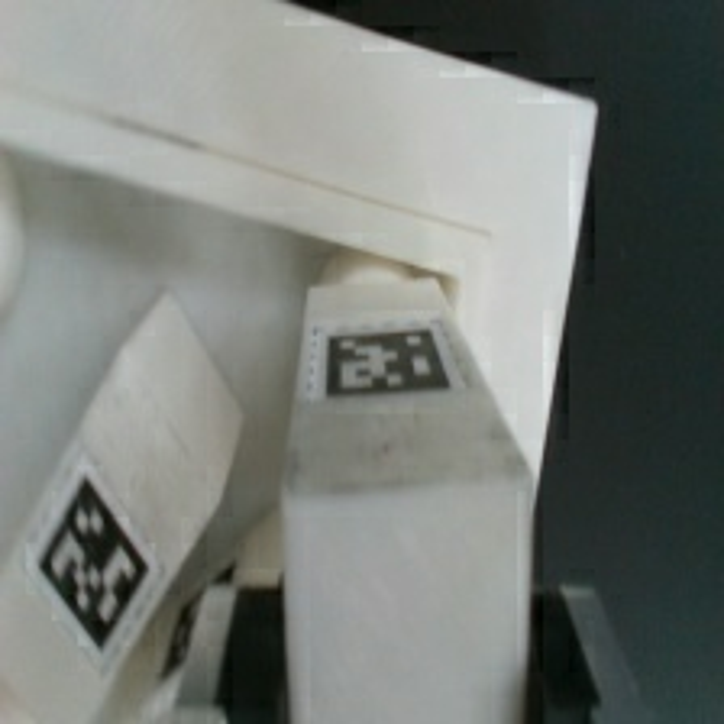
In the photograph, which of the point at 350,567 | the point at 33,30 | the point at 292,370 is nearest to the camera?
the point at 350,567

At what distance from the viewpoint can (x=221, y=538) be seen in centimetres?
16.2

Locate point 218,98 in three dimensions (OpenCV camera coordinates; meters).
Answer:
(-0.033, -0.033, 0.115)

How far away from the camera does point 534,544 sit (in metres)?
0.166

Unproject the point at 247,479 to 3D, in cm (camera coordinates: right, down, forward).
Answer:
(-3.7, 2.2, 15.8)

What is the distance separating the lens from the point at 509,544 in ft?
0.204

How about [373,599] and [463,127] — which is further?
[463,127]

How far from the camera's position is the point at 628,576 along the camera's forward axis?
0.556 feet

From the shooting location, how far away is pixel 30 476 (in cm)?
15.6

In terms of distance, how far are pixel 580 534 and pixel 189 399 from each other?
123 mm

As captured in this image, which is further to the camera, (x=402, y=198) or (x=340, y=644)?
(x=402, y=198)

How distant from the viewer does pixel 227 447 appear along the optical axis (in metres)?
0.138

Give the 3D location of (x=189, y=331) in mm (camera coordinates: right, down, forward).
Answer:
(-51, -4, 146)

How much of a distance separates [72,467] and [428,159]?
94 mm

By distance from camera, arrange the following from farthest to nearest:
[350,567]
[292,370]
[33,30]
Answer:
[292,370] > [33,30] > [350,567]

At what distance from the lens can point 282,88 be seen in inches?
4.52

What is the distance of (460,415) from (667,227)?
0.111m

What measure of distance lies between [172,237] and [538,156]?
0.099 meters

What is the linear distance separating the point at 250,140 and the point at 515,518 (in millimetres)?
81

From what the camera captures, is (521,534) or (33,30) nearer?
(521,534)

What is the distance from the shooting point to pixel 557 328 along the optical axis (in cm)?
12.5

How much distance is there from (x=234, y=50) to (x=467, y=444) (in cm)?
7.8

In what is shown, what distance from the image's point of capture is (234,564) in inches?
6.10
